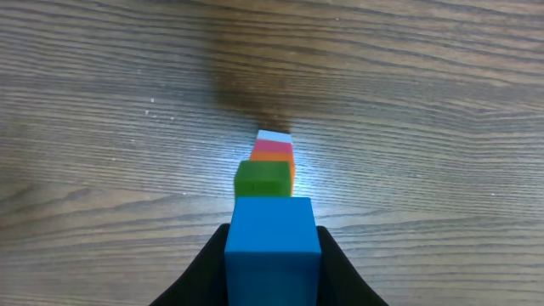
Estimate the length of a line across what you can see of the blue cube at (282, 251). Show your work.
True size ~ 2.6 cm
Opposite edges: (224, 251), (320, 251)
Size in the image = 320 - 224 = 96 px
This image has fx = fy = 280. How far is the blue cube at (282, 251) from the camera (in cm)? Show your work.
Depth = focal length * true size / size in the image = 280 * 2.6 / 96 = 7.6 cm
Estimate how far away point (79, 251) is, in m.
0.26
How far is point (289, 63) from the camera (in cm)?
20.7
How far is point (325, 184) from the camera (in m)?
0.23
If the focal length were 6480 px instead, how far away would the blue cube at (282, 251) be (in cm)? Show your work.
Depth = focal length * true size / size in the image = 6480 * 2.6 / 96 = 175.5 cm
